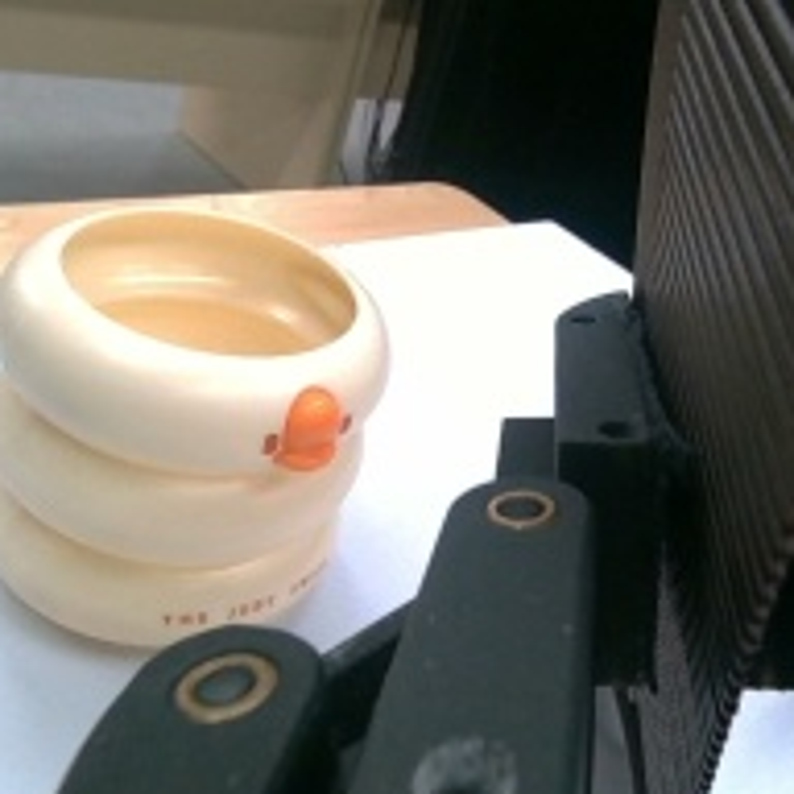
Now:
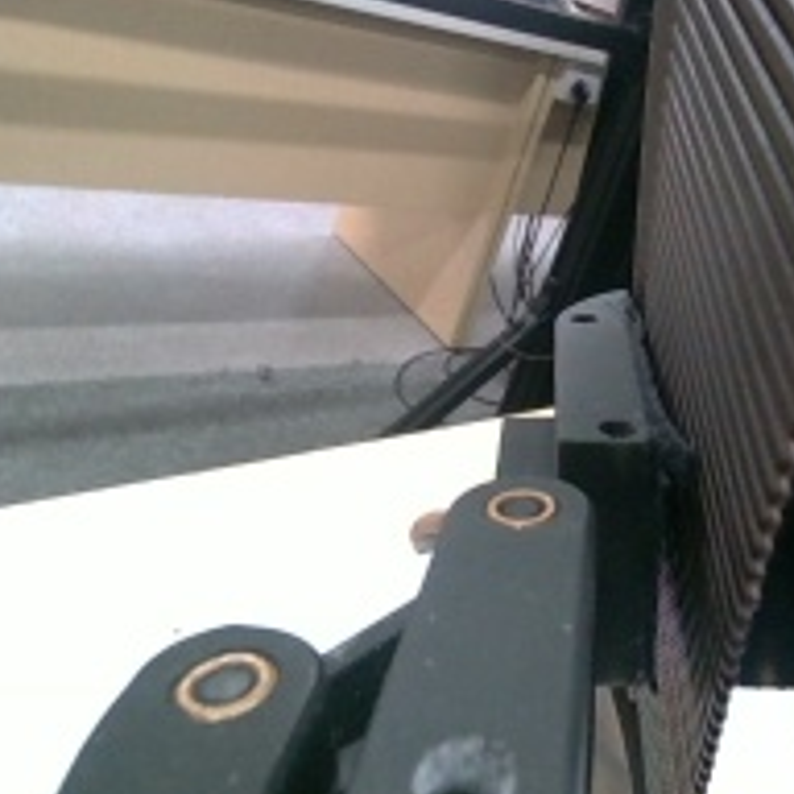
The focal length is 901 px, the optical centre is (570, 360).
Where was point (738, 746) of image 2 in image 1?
[473, 396]
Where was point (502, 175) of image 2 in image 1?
[342, 56]
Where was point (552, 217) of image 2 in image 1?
[395, 100]
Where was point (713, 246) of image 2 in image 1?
on the gripper
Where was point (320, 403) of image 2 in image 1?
hidden
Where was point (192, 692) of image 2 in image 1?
on the gripper
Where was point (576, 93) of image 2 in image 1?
out of view
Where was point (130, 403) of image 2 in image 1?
out of view
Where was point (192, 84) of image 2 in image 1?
out of view
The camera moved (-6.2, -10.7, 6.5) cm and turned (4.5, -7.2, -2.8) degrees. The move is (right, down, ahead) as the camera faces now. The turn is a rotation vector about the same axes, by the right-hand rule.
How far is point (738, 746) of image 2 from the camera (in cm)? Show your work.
Match in image 1: (473, 396)
Lens distortion: small
Without the rotation = (473, 396) rotated by (-4.5, 7.2, 2.8) degrees = (583, 465)
Shift in y = 465 - 746 = -281 px
Pixels from centre = 465 - 360 = 105 px
Depth = (focal length × move down - pixels from centre × move ahead) / shift = (901 × (-10.7) - 105 × 6.5) / (-281) = (-9640.7 - 682.5) / (-281) = -10323.2 / (-281) = 36.7 cm
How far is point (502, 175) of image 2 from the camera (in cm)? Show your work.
Match in image 1: (342, 56)
Lens distortion: small
Without the rotation = (342, 56) rotated by (-4.5, 7.2, 2.8) degrees = (476, 131)
Shift in y = 131 - 175 = -44 px
Pixels from centre = 131 - 360 = -229 px
Depth = (focal length × move down - pixels from centre × move ahead) / shift = (901 × (-10.7) - (-229) × 6.5) / (-44) = (-9640.7 - (-1488.5)) / (-44) = -8152.2 / (-44) = 185.3 cm
